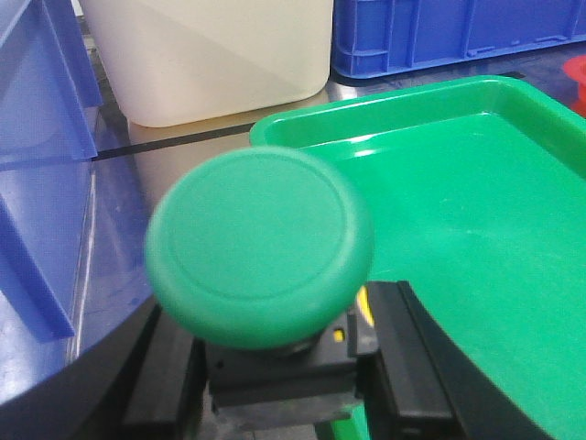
Should a rope on the green tray at (x=467, y=167) be pulled leftwards to centre it in the frame?
Answer:
yes
If this photo were printed on thin paper, held up to a light and viewed from the back, on which side would the green tray at (x=467, y=167) be: left or right?
Answer:
left
